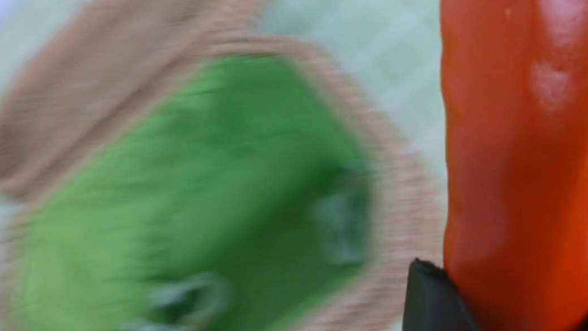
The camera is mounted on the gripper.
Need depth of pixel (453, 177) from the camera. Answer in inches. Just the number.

3.4

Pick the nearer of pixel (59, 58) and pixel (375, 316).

pixel (375, 316)

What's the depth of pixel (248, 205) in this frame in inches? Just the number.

13.0

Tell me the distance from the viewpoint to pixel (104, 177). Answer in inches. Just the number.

12.3

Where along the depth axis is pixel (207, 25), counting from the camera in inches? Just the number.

12.3

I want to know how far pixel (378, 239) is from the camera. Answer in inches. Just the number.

8.6

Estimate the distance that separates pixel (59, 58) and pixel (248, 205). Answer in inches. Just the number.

7.7

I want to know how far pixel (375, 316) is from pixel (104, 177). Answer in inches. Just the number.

7.5

